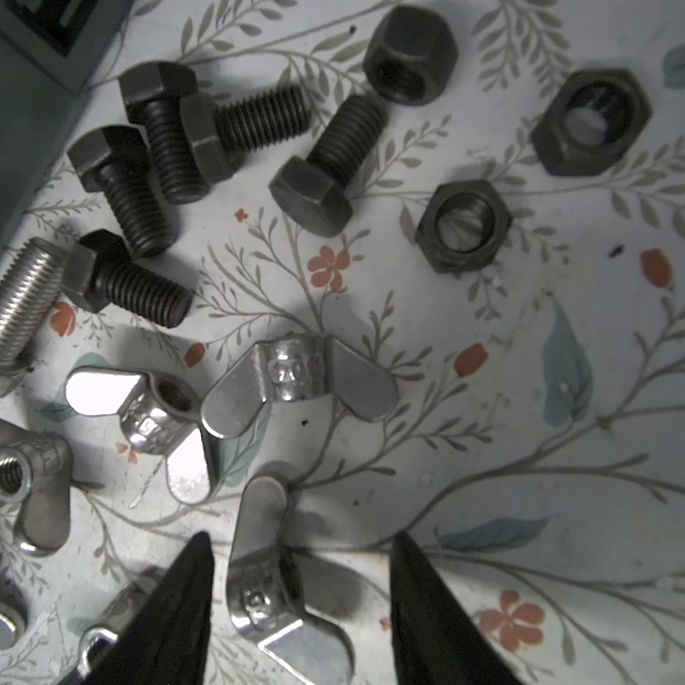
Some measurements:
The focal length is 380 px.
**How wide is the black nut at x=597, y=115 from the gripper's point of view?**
0.8 in.

